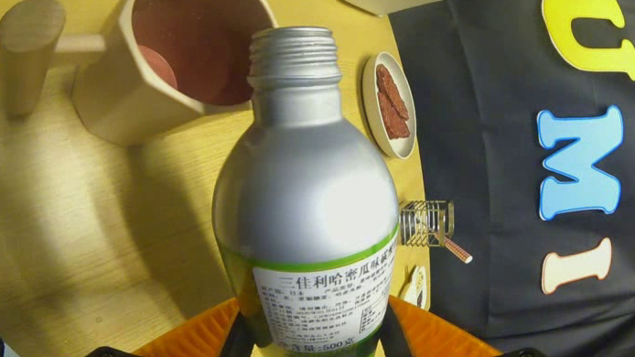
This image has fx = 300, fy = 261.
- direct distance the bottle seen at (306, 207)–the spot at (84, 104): 14.8cm
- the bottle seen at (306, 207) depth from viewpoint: 7.7cm
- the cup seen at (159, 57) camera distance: 17.4cm
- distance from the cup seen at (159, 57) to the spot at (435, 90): 74.1cm
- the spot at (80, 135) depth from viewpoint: 14.2cm
